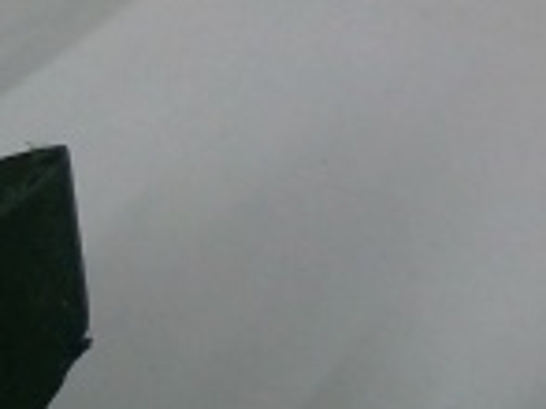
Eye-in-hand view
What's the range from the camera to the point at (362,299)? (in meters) It's about 0.15 m away.
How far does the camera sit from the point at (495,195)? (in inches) Roughly 6 in from the viewpoint.
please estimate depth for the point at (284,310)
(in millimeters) Around 148 mm.
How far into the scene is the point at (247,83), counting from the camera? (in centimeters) About 18 cm from the camera.
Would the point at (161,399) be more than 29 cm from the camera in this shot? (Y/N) N
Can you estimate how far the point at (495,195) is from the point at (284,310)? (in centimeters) The distance is about 5 cm.
